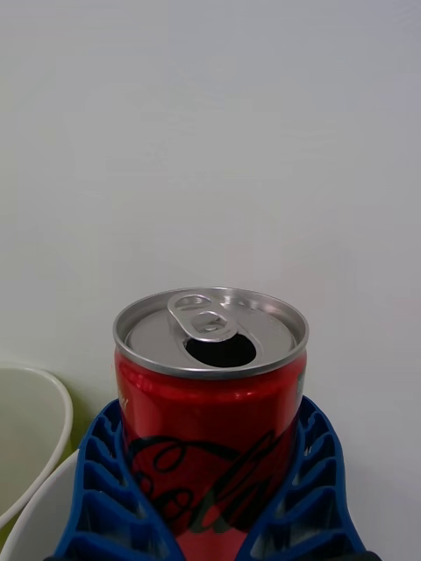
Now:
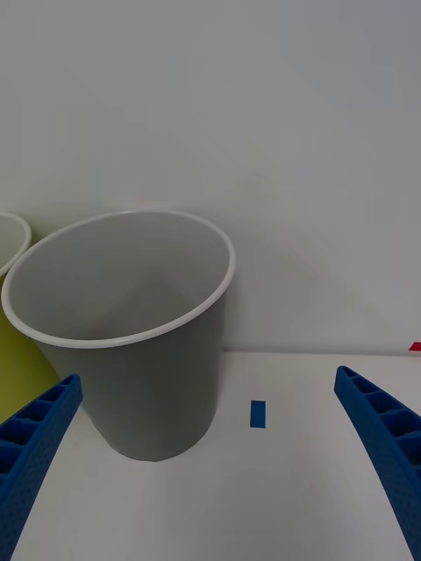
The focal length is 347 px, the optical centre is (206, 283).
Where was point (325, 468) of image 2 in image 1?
out of view
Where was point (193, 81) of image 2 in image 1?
[324, 290]
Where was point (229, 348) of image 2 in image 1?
out of view
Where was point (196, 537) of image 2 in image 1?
out of view
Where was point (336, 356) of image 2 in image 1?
out of view
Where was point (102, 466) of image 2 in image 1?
out of view
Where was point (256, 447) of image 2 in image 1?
out of view
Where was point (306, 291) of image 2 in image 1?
out of view
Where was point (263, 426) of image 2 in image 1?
out of view
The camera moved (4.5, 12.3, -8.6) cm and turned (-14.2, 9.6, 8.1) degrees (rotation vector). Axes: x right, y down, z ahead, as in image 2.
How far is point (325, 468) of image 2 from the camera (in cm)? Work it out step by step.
In image 1: out of view, so can't triangulate
Depth ≈ 38.0 cm
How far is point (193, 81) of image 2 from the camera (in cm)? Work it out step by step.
In image 1: (324, 290)
Lens distortion: small
Without the rotation = (324, 290) rotated by (14.2, -9.6, -8.1) degrees = (258, 192)
Disparity in y = 192 − 81 = 111 px
Pixels from centre = 192 − 283 = -91 px
Depth = (focal length × move down − pixels from centre × move ahead) ÷ disparity = (347 × 12.3 − (-91) × (-8.6)) ÷ 111 = (4268.1 − 782.6) ÷ 111 = 3485.5 ÷ 111 = 31.4 cm
